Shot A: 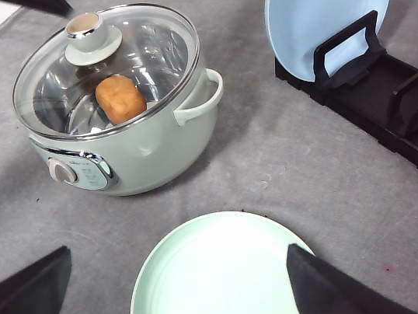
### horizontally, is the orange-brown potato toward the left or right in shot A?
Left.

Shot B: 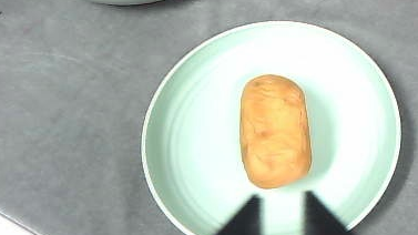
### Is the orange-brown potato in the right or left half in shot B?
Right.

